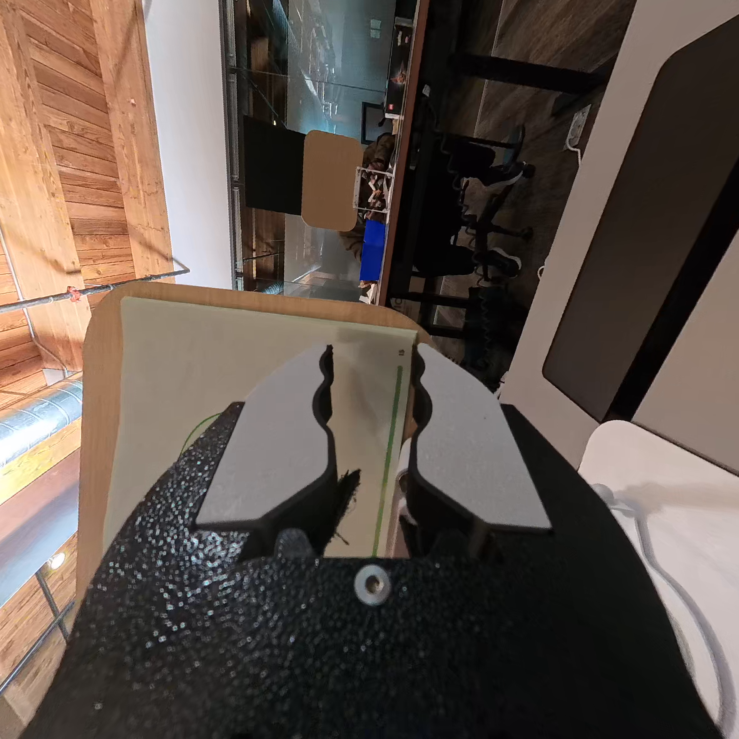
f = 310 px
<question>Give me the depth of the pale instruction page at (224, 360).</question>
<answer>It's about 17.2 cm away.</answer>
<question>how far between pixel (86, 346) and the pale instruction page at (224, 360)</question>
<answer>Best guess: 10.8 cm.</answer>
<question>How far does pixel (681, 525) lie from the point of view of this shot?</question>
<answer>I'd say 17.4 cm.</answer>
